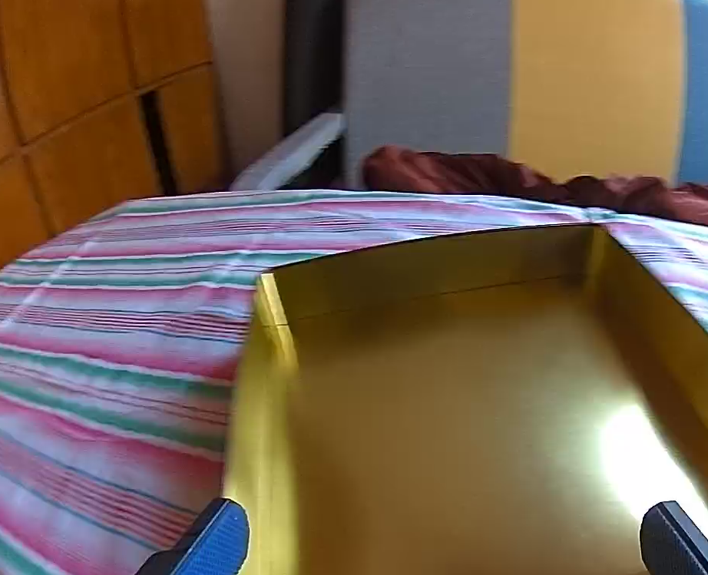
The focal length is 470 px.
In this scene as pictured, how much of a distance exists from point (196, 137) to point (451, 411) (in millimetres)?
1285

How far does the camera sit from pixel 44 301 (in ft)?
1.591

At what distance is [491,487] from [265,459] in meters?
0.129

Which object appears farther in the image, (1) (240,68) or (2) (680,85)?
(1) (240,68)

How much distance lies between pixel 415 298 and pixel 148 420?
225 millimetres

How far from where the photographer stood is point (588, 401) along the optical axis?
0.262m

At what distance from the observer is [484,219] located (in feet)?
1.565

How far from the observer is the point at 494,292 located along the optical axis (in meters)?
0.368

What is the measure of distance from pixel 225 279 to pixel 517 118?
768 millimetres

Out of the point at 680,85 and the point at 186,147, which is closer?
the point at 680,85

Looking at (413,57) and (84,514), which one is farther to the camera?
(413,57)

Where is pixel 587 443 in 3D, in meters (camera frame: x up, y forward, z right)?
(-0.089, 0.238, 0.135)

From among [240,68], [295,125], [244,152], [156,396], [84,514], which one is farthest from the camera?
[244,152]

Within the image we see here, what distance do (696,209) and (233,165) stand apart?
137.1 centimetres

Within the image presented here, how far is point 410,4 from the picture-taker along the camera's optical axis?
36.44 inches

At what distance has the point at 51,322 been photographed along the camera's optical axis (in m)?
0.439

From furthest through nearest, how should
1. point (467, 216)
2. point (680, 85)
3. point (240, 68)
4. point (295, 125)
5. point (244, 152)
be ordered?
point (244, 152), point (240, 68), point (295, 125), point (680, 85), point (467, 216)

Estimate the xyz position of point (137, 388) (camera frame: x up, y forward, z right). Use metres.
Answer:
(-0.071, 0.335, -0.172)

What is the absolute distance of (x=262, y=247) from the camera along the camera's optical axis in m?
0.485

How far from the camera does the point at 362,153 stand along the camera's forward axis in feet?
3.553

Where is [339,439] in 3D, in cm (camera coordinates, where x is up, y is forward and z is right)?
(-8.9, 26.9, -1.0)

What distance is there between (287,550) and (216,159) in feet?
4.585

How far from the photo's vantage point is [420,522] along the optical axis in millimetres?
216
